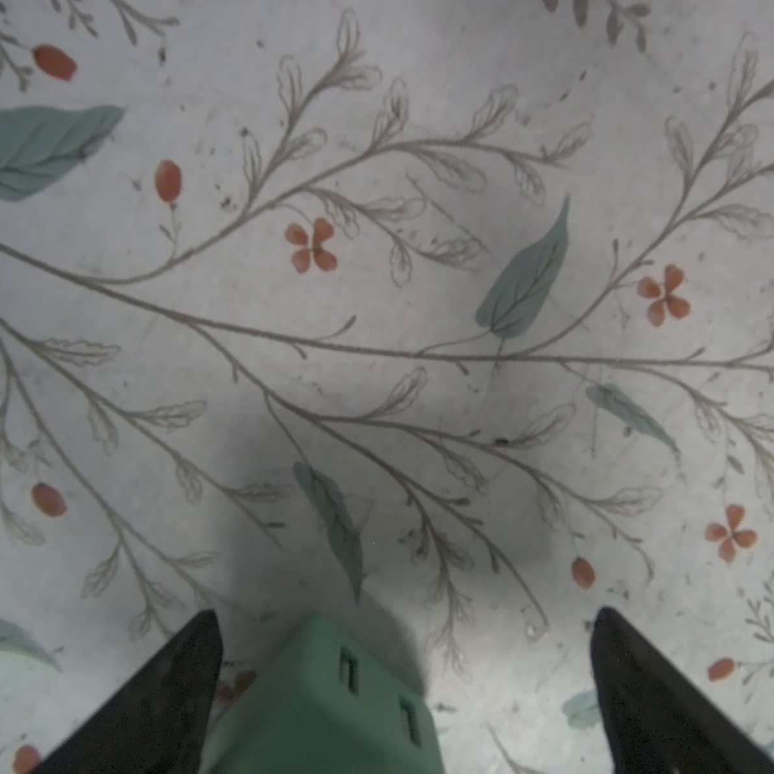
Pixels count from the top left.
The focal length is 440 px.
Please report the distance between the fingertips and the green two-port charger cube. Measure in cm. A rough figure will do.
2
